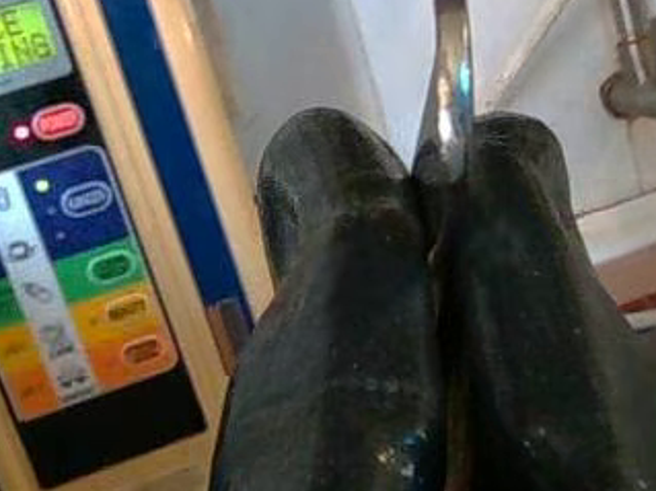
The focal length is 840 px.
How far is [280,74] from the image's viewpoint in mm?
498

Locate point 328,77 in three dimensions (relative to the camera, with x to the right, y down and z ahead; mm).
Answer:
(0, -104, 503)

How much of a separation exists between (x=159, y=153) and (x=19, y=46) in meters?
0.067

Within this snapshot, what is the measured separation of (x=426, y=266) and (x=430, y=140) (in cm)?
2.1

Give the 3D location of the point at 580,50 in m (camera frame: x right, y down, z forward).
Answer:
(0.166, -0.128, 0.527)

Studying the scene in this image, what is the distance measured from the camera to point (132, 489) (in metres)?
0.365

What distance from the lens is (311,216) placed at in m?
0.079

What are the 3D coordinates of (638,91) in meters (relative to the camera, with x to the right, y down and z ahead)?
(0.194, -0.096, 0.501)

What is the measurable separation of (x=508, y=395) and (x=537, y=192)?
0.024 metres

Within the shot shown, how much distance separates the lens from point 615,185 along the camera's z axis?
0.553 metres

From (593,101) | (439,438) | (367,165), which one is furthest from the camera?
(593,101)

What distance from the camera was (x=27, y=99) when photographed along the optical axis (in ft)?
1.046

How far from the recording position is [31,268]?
33.5 centimetres

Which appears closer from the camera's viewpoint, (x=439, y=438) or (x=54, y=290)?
(x=439, y=438)

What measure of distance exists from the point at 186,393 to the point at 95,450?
43 mm

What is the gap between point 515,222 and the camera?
0.073 metres

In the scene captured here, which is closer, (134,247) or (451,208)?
(451,208)

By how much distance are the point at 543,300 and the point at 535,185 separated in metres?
0.017

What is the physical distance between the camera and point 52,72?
1.044ft

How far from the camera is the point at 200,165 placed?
1.111 ft

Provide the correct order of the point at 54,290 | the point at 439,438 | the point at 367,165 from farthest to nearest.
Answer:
the point at 54,290 > the point at 367,165 > the point at 439,438

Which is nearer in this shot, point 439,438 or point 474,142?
point 439,438
